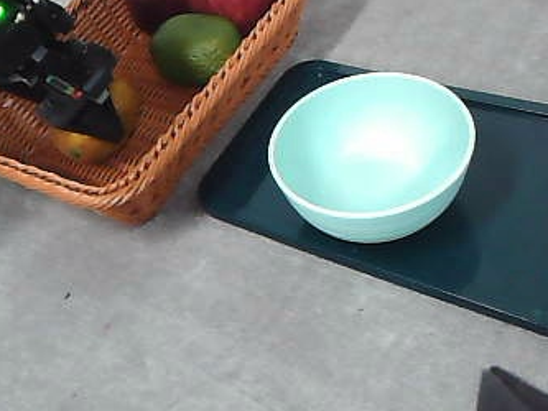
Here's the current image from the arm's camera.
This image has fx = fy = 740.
extra depth of pixel 213,196 over the table at 162,383 = 87 millimetres
estimated 3D distance, pixel 343,115 to pixel 213,196 = 106 millimetres
pixel 540,40 distance from lens = 559 millimetres
far object pixel 61,104 vs pixel 512,347 = pixel 61,104
pixel 109,346 camera distance = 458 millimetres
pixel 175,326 distance from viewpoint = 458 millimetres
